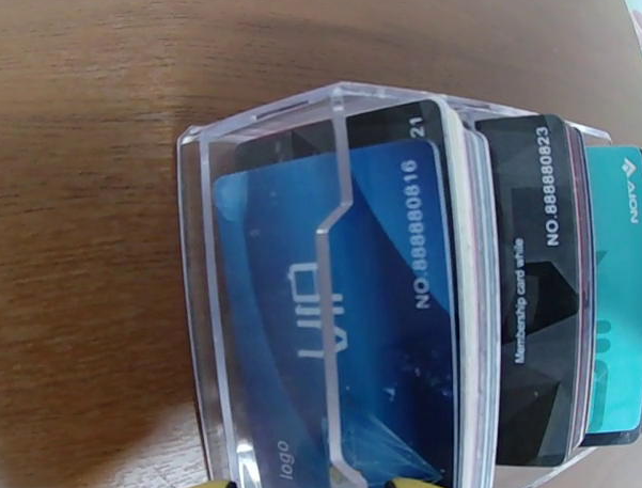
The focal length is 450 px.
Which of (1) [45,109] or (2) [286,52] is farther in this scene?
(2) [286,52]

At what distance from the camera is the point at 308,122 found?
0.09 metres

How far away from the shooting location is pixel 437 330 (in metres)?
0.08

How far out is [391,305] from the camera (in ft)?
0.26

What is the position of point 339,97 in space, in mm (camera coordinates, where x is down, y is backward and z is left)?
(-27, -80, -3)

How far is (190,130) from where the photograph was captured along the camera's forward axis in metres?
0.11

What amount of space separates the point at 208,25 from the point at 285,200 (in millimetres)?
64

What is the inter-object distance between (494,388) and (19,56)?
134 millimetres

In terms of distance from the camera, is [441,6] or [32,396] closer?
[32,396]

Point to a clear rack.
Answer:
(189, 254)

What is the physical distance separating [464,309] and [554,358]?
33 mm

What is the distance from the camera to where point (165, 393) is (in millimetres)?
102

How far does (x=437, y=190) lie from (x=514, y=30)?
0.18 meters

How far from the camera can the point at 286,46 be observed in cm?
12.7

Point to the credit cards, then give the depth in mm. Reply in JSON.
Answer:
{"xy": [339, 286], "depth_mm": 84}

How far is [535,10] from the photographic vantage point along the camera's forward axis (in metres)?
0.22

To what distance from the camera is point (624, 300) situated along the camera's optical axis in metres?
0.10

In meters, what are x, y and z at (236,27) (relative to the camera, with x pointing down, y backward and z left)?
(-0.063, -0.118, 0.024)

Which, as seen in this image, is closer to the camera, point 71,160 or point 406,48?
point 71,160
